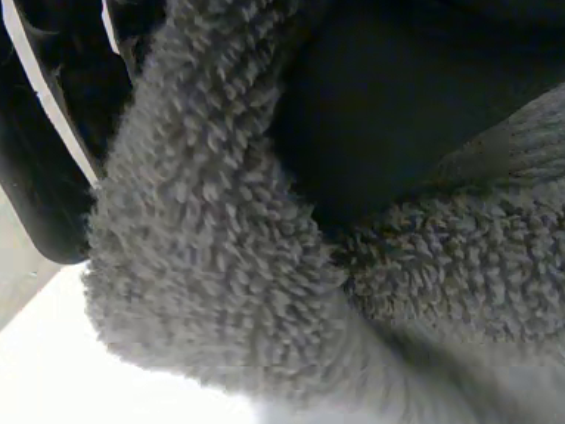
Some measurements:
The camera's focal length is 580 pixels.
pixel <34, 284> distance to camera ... 64 centimeters
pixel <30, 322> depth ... 59 centimeters
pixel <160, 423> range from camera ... 31 centimeters
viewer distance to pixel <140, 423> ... 32 centimeters
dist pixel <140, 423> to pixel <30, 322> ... 32 centimeters
